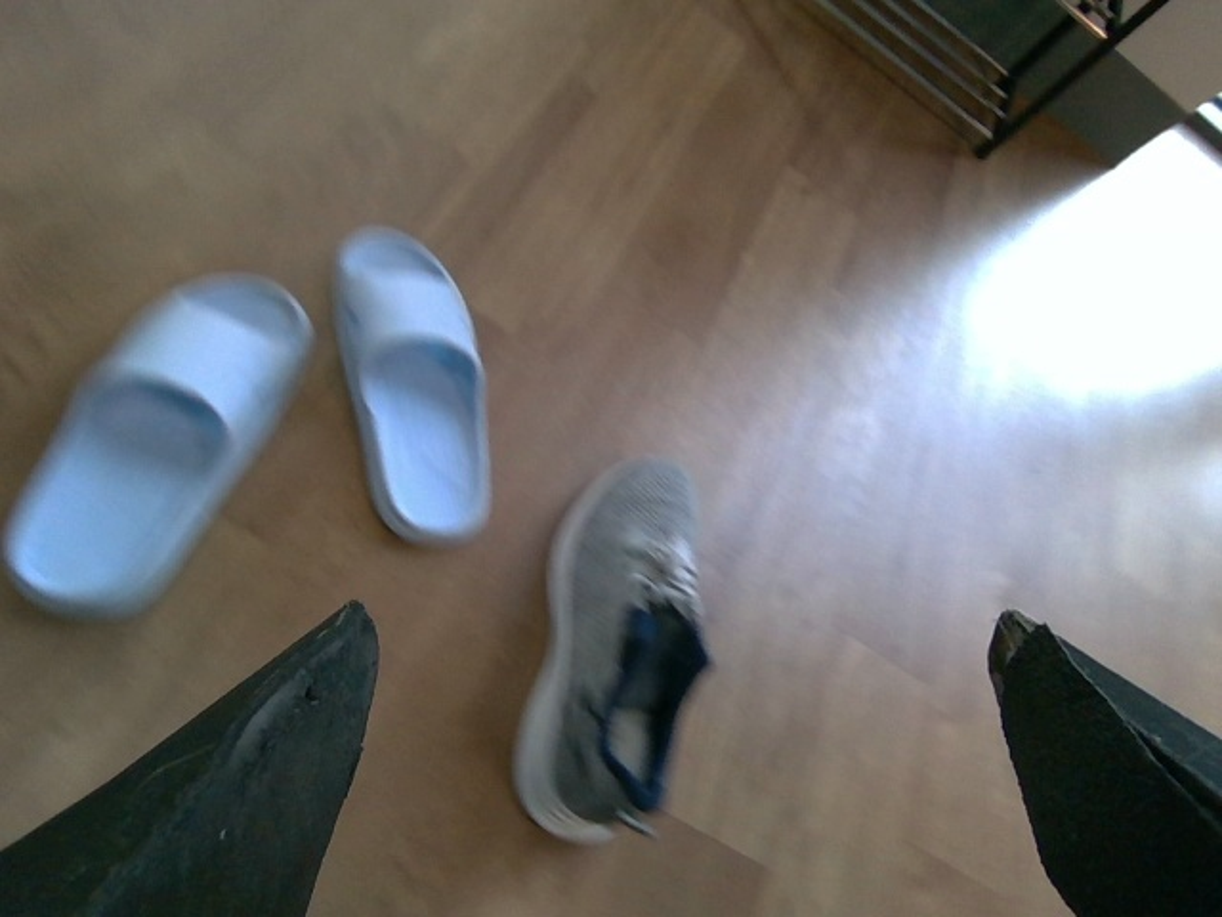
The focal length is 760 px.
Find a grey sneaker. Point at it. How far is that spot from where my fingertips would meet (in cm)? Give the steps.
Where the fingertips would meet: pixel (676, 629), depth ≈ 10.2 cm
Grey sneaker: pixel (625, 654), depth ≈ 46.0 cm
Forward = object depth − fingertip depth = 46.0 − 10.2 = 35.8 cm
Right of the fingertips ≈ 0.1 cm
Down from the fingertips ≈ 9.0 cm
Total distance = √(forward² + right² + down²) = √(35.8² + 0.1² + 9.0²) = 36.9 cm
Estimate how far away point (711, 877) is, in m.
0.52
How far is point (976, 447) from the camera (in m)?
0.77
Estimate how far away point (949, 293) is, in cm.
84.9
